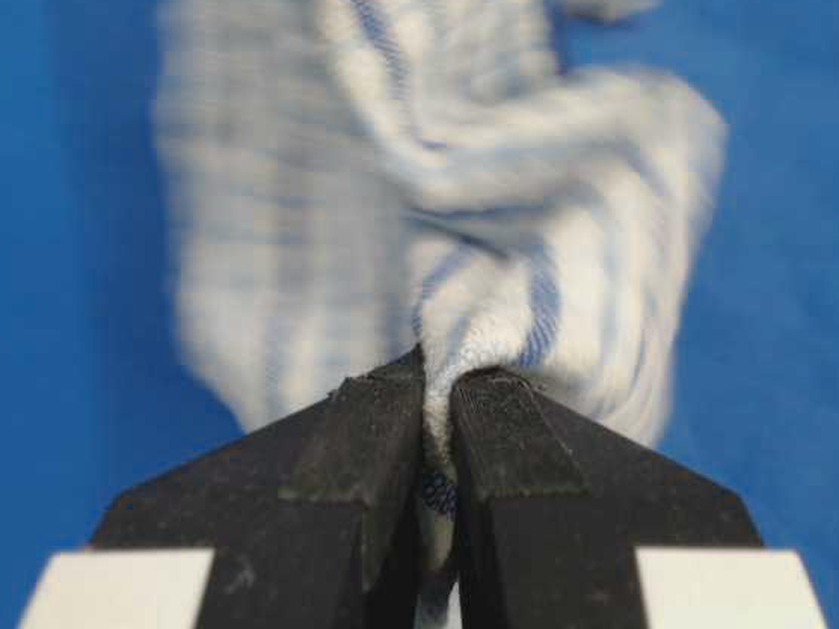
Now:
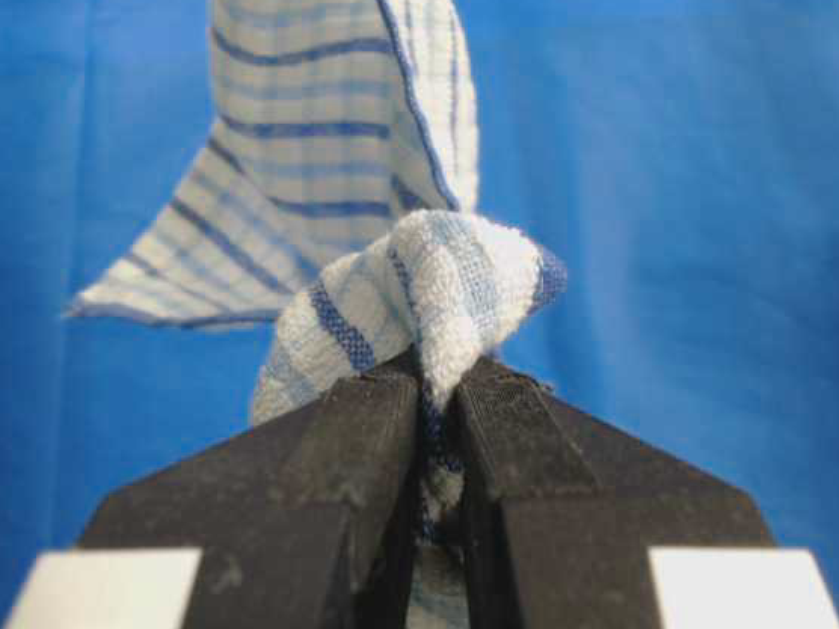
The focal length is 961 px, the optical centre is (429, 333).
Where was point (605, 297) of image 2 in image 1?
out of view
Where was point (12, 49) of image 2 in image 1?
out of view
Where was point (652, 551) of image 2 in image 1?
on the gripper
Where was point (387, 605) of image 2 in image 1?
on the gripper
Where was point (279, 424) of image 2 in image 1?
on the gripper
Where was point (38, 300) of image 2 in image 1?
out of view
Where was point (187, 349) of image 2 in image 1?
out of view
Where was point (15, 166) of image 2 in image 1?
out of view
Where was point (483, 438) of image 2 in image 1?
on the gripper
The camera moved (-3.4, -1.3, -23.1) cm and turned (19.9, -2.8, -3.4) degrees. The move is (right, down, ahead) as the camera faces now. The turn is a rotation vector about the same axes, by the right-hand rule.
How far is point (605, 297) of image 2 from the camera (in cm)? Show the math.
In image 1: out of view, so can't triangulate
Depth ~ 58.2 cm
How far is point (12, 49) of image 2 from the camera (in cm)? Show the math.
In image 1: out of view, so can't triangulate
Depth ~ 67.4 cm
